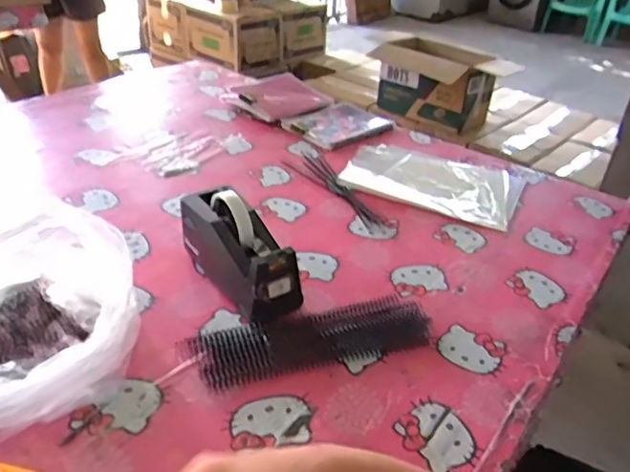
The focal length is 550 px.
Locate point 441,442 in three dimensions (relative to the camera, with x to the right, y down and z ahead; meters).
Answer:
(0.131, 0.215, 0.567)

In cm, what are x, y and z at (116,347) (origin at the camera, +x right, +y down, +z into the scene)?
(-21.4, 12.0, 61.1)

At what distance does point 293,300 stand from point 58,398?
27.5 centimetres

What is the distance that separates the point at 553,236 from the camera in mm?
909

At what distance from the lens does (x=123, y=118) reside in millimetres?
1231

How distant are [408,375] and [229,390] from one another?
0.203m

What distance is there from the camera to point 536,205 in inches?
38.59

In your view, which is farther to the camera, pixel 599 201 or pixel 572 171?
pixel 572 171

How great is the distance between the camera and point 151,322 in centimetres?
70.1

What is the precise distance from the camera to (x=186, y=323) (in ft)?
2.302

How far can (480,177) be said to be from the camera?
110.7 centimetres

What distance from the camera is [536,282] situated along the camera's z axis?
2.619ft

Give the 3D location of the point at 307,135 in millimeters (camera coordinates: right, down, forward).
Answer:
(-15, -211, 1159)

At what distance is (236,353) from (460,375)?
10.46 inches

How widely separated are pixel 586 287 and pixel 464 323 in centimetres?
23.1

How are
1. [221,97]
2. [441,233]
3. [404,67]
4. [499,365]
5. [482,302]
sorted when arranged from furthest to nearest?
[404,67] → [221,97] → [441,233] → [482,302] → [499,365]

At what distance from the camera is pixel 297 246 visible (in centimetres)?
86.6

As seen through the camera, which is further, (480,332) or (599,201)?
(599,201)

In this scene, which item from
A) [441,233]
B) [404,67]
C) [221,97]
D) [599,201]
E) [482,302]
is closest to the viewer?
[482,302]

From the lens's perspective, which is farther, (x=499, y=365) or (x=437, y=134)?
(x=437, y=134)

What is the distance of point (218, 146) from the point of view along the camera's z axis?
3.676 feet

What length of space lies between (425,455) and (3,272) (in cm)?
53.6

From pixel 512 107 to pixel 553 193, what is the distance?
182.0cm
